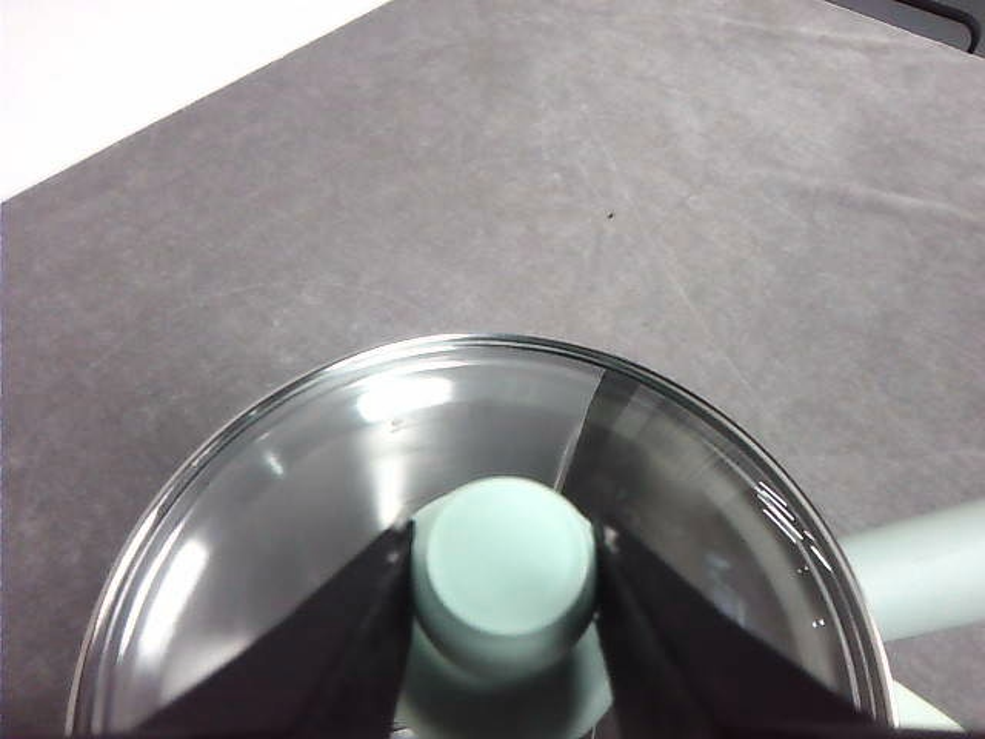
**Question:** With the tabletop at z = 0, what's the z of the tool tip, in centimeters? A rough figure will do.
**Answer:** ~17 centimeters.

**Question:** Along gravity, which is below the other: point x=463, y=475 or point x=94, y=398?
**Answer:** Point x=94, y=398.

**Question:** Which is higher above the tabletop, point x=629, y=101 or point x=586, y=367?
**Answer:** Point x=586, y=367.

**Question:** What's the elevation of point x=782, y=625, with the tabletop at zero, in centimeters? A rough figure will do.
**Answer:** ~14 centimeters.

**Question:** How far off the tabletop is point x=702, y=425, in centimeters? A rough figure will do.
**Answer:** ~15 centimeters.

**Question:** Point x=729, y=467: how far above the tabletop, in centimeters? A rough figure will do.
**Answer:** ~15 centimeters.

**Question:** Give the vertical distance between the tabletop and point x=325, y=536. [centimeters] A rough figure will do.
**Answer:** ~14 centimeters.

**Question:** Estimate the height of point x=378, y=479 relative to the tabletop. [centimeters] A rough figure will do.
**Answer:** ~14 centimeters.

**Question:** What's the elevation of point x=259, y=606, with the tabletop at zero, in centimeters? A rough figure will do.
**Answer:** ~14 centimeters.

